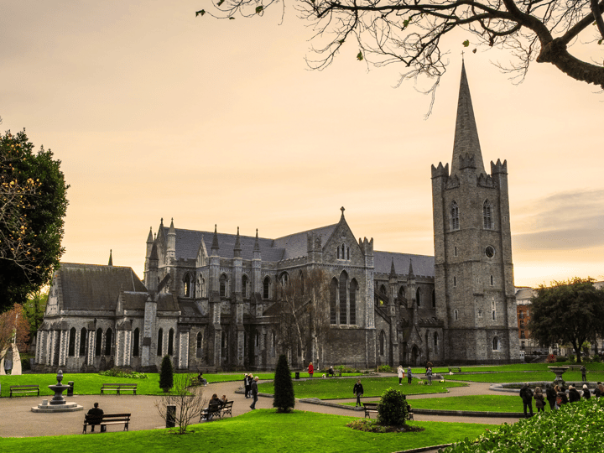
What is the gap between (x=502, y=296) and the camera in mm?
75211

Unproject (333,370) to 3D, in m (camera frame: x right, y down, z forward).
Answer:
(2.95, 13.40, 53.54)

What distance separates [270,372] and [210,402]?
34.4m

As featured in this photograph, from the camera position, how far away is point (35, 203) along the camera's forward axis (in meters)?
18.5

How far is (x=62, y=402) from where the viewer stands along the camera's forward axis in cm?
3011

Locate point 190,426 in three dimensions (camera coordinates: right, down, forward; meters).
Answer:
(-4.10, 7.42, 21.66)

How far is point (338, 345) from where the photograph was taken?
2508 inches

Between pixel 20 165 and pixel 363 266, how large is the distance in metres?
52.0

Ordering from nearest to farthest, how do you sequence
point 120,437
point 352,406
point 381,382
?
point 120,437, point 352,406, point 381,382

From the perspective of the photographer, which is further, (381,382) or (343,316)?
(343,316)

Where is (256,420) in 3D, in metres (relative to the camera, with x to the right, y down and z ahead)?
(-1.83, 7.86, 23.46)

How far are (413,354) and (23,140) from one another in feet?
203

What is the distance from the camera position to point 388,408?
68.3 feet

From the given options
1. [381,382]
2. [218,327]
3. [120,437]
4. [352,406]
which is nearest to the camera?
[120,437]

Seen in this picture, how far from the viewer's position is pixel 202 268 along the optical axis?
66594mm

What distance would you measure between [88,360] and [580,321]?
5028 centimetres

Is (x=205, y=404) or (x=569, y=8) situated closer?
(x=569, y=8)

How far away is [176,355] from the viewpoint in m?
58.5

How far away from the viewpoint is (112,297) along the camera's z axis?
59.9 m

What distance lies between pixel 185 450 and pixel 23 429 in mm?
9116

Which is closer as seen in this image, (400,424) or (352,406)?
(400,424)

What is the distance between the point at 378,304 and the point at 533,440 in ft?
203

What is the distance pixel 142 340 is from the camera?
56865mm
